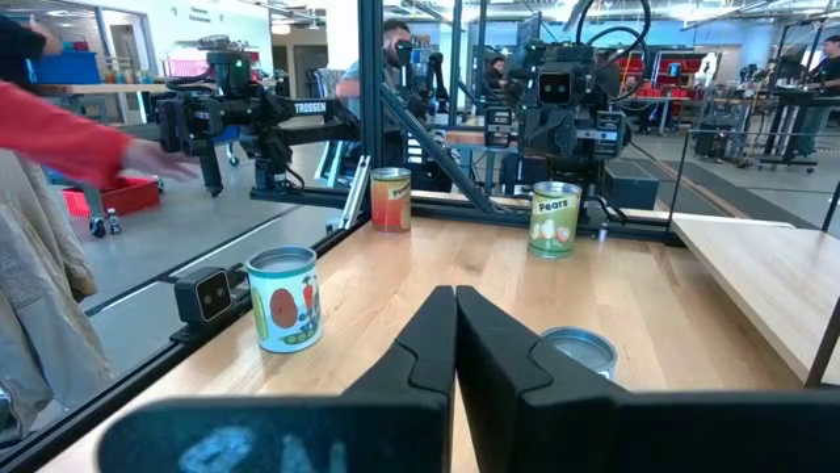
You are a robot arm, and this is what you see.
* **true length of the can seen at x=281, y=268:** 4.0 inches
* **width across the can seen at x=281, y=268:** 2.3 inches
